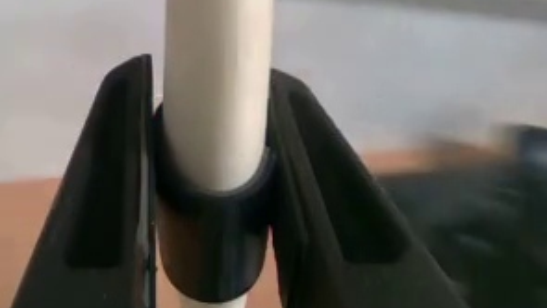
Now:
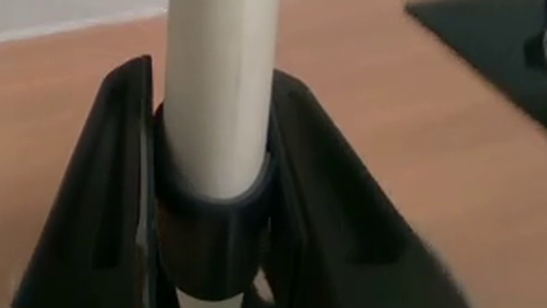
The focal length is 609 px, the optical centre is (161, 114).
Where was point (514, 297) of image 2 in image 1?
out of view
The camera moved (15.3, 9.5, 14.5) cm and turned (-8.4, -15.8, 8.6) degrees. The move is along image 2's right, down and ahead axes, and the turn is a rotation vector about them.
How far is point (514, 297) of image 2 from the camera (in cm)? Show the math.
Same point in image 1: out of view, so can't triangulate
Depth by eye ≈ 40.8 cm
